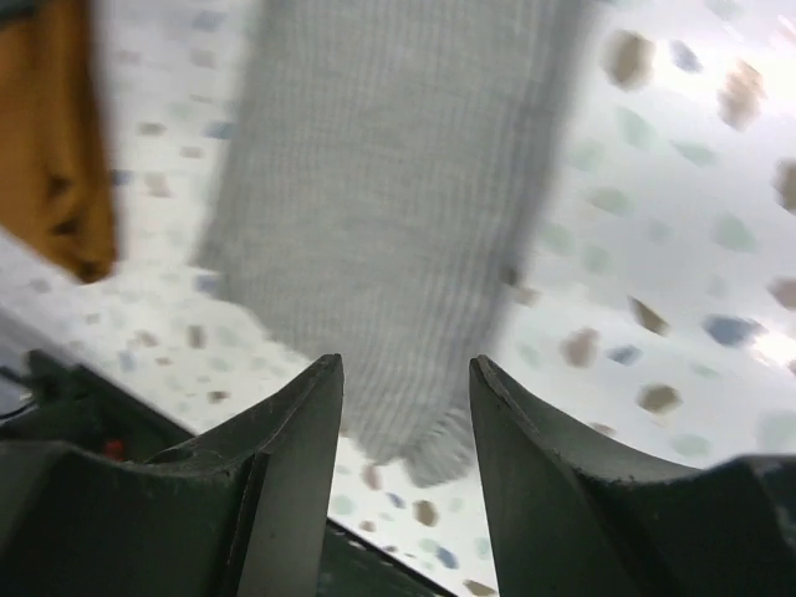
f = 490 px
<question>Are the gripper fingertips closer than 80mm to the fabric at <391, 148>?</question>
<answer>nope</answer>
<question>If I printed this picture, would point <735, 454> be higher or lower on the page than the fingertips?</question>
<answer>lower</answer>
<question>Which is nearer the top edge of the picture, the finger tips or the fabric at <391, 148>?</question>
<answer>the fabric at <391, 148></answer>
